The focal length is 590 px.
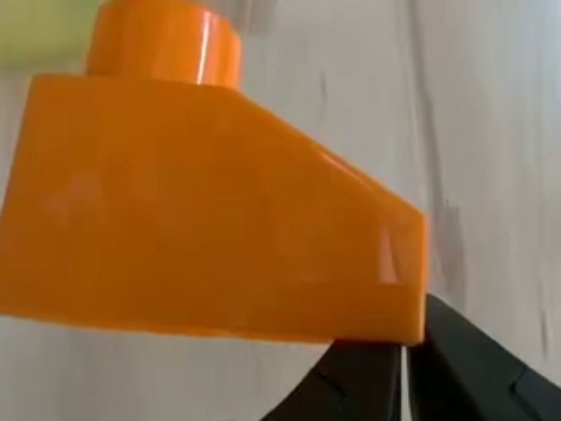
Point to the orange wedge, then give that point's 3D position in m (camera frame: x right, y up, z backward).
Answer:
(200, 204), at (-0.012, 0.001, -0.093)

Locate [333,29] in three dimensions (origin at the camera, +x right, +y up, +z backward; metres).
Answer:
(0.020, 0.067, -0.223)

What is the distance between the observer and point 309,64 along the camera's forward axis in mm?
218

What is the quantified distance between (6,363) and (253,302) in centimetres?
11.8

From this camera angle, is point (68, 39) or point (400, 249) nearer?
point (400, 249)

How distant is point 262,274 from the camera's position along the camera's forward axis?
0.296 ft

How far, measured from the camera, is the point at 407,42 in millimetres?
230

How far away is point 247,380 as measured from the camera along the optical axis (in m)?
0.192

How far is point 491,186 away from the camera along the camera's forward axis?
0.227 m

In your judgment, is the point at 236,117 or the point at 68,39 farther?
the point at 68,39

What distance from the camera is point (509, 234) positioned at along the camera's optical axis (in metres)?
0.225

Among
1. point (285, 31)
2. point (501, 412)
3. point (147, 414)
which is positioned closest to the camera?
point (501, 412)

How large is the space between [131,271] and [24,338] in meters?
0.106

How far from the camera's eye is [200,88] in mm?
97

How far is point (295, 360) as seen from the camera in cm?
19.7

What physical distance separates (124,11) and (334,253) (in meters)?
0.052

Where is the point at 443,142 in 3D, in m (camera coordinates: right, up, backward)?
(0.064, 0.026, -0.225)

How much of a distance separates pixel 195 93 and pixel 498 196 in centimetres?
16.4
